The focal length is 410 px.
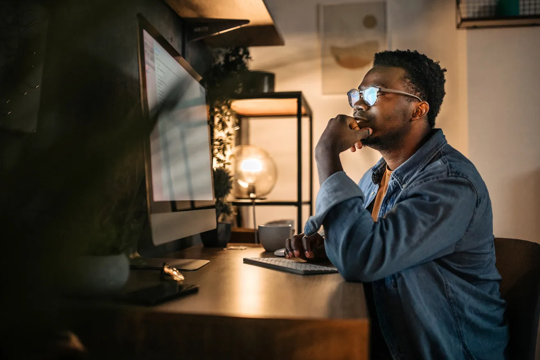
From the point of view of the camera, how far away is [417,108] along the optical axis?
3.99 ft

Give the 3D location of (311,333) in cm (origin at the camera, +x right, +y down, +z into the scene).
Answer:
(6, 21, 55)

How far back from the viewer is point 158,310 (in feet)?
1.90

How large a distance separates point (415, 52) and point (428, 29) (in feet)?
4.90

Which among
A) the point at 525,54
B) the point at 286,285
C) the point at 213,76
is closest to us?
the point at 286,285

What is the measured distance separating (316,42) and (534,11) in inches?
47.0

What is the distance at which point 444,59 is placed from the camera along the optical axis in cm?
251

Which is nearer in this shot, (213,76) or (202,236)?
(202,236)

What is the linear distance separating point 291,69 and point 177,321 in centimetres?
218

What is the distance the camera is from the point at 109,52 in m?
1.03

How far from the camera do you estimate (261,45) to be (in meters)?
1.92

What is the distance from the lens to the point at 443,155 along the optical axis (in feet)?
3.44

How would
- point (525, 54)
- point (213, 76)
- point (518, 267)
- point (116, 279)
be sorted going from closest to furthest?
1. point (116, 279)
2. point (518, 267)
3. point (213, 76)
4. point (525, 54)

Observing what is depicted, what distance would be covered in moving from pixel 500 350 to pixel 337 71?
200cm

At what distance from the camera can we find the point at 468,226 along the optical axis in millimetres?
898

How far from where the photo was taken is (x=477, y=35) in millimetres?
2313

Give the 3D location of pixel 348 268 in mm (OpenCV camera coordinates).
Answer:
(155, 175, 820)

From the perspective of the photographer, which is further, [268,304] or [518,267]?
[518,267]

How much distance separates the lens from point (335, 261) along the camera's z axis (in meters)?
0.84

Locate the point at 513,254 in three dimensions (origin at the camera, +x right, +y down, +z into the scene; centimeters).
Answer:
(61, 19, 105)

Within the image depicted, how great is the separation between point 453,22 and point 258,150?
150cm

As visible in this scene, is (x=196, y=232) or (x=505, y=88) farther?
(x=505, y=88)

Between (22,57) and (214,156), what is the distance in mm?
1507
